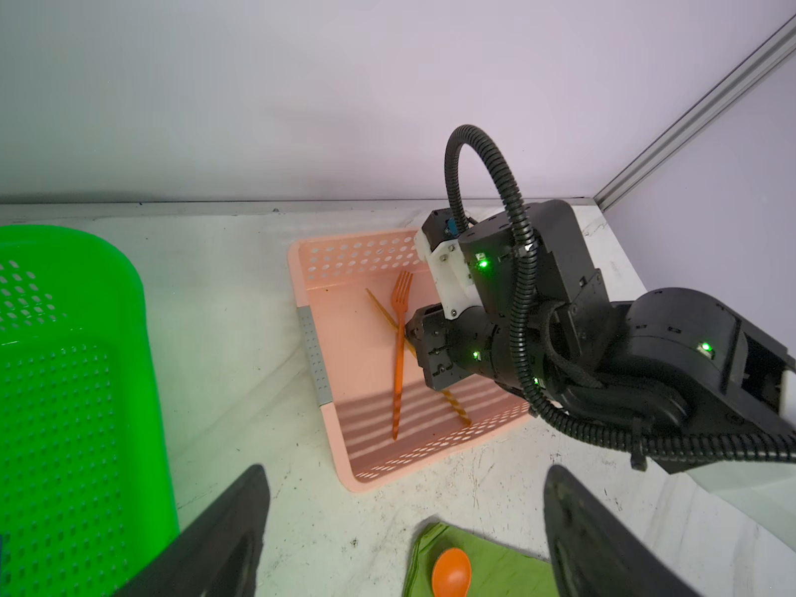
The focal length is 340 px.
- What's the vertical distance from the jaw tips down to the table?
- 25.5 cm.
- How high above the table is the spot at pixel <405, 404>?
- 0.0 cm.
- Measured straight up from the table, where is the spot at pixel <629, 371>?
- 23.7 cm.
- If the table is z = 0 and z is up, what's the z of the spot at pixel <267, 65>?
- 15.3 cm.
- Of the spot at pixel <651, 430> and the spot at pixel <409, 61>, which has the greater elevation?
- The spot at pixel <651, 430>.
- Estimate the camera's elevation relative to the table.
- 35.6 cm.
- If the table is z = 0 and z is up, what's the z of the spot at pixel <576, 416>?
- 20.5 cm.
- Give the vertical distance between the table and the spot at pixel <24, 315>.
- 3.2 cm.
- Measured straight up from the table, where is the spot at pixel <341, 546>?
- 0.0 cm.
